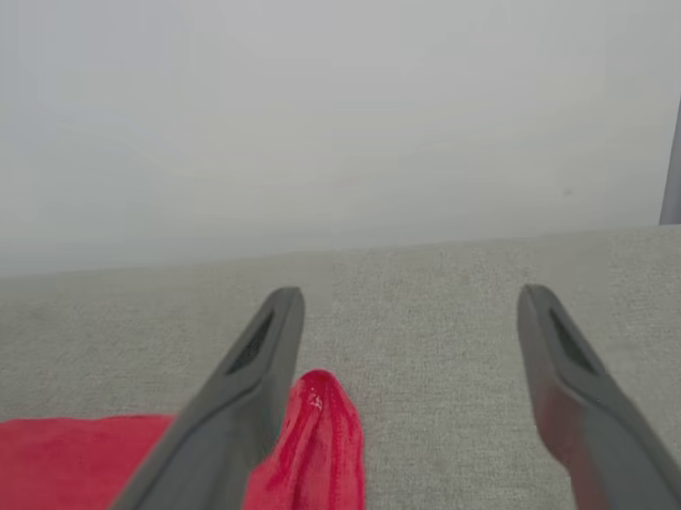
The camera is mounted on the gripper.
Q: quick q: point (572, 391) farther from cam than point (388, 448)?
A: No
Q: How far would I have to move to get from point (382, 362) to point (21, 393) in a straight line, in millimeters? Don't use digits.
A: Two hundred twenty-three millimetres
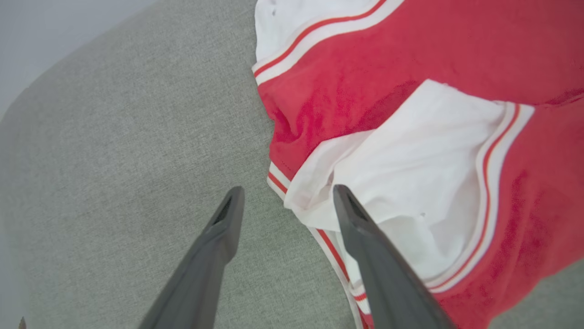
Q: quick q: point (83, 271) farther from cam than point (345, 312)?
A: Yes
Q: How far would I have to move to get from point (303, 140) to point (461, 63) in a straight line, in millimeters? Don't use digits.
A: One hundred twenty-one millimetres
